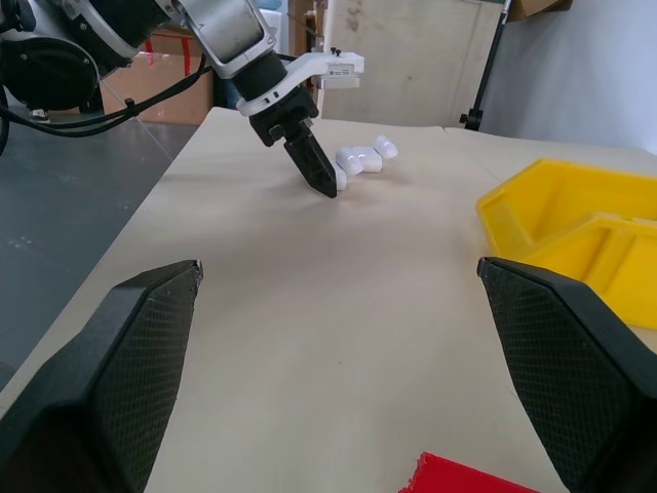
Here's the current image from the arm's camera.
Between the spot at <540, 358> and the spot at <563, 200>, the one that comes first in depth is the spot at <540, 358>.
The distance between the lens and the spot at <594, 394> is 6 cm.
From the lens, the spot at <266, 213> is about 37 cm away.
The spot at <93, 63> has a depth from the camera of 29 cm.
Measured point to point, the spot at <93, 63> and the spot at <594, 394> are 34 cm apart.
By my estimate, the spot at <539, 260> is 25 cm from the camera.
From the lens, the spot at <414, 176> is about 48 cm away.
distance from the spot at <266, 213> to the spot at <563, 200> is roughly 26 cm
